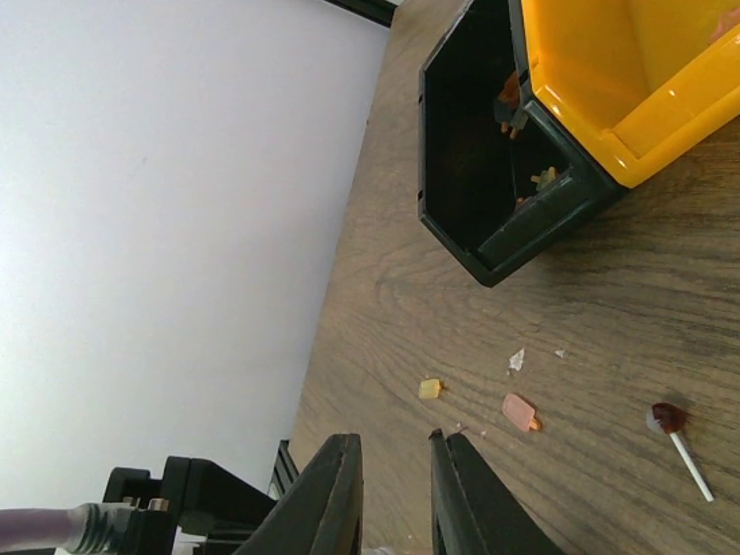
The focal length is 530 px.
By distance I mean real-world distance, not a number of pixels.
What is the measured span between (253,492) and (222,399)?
2.132ft

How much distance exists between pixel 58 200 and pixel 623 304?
74.6cm

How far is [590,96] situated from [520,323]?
156 millimetres

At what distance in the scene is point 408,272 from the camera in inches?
21.29

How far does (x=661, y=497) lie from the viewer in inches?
9.03

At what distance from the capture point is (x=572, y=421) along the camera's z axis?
0.289m

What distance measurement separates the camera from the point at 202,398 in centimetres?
82.2

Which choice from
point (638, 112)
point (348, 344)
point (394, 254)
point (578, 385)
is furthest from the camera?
point (348, 344)

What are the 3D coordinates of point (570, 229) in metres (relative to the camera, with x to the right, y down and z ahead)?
(0.111, -0.027, 0.286)

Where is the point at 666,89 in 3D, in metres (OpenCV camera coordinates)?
(0.127, -0.080, 0.217)

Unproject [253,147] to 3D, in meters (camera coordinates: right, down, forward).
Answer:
(-0.182, -0.203, 0.821)

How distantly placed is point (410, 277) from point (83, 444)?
1.871ft

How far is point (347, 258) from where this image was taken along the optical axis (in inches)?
29.70

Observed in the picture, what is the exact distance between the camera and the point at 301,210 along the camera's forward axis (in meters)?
0.851

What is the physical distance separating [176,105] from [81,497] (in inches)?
23.40

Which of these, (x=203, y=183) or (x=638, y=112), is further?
(x=203, y=183)

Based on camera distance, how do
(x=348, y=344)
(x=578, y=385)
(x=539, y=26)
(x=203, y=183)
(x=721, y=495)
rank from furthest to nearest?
(x=203, y=183) → (x=348, y=344) → (x=578, y=385) → (x=539, y=26) → (x=721, y=495)

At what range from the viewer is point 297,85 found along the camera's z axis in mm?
836

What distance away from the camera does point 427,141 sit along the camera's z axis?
0.372 meters

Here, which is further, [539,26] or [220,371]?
[220,371]

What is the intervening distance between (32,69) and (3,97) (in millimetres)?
54

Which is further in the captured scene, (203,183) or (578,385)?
(203,183)

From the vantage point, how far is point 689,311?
236 mm
